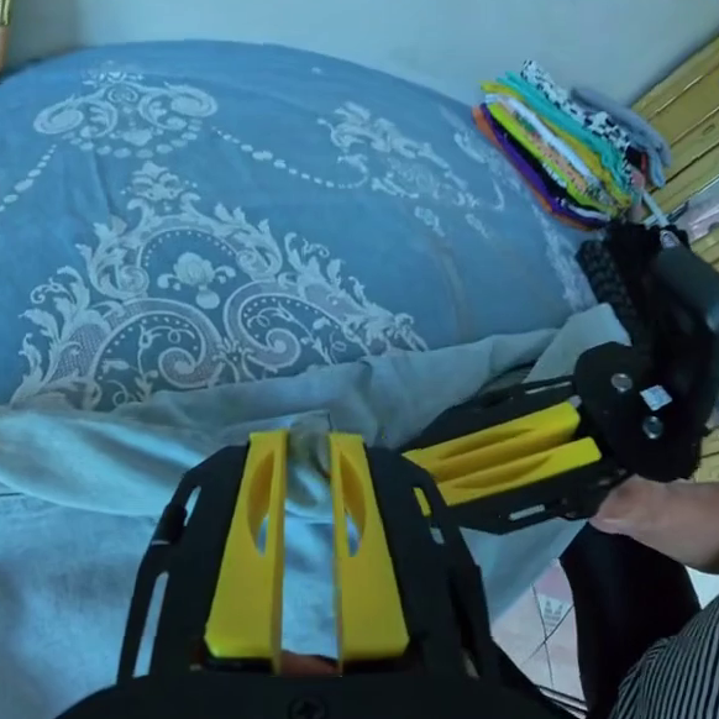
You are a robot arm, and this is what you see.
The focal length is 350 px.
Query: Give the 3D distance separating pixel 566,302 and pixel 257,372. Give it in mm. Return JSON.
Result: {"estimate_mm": 803}
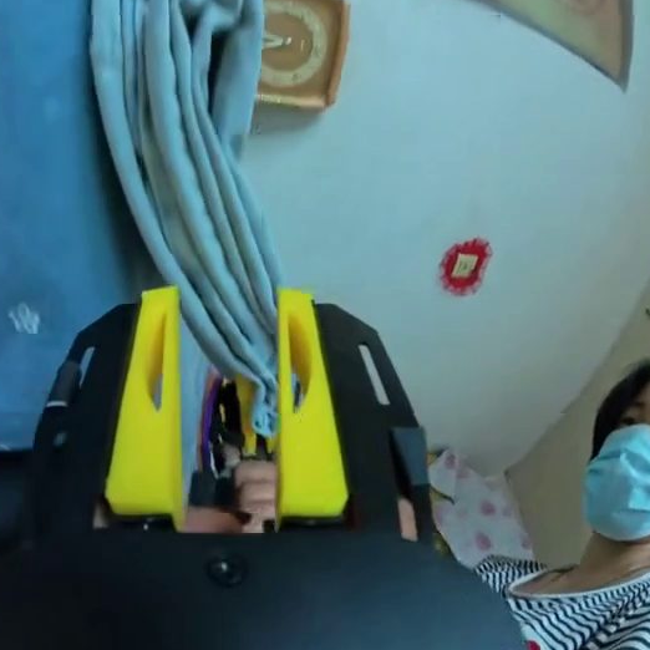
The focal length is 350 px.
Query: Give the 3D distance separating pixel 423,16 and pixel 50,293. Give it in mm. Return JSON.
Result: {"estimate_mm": 1847}
